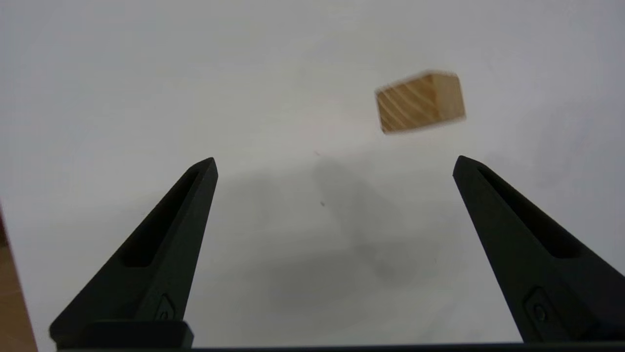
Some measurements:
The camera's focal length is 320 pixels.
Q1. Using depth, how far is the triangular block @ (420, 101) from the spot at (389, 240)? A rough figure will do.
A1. 8 centimeters

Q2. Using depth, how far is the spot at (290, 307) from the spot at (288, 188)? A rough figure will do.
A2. 7 centimeters

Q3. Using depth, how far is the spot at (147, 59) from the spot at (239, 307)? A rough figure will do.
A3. 16 centimeters

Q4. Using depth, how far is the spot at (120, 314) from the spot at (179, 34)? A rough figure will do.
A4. 17 centimeters

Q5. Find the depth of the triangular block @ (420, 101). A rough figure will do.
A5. 16 centimeters

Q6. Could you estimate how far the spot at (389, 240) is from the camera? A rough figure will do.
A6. 19 centimeters

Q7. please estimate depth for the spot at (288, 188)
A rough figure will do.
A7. 19 centimeters

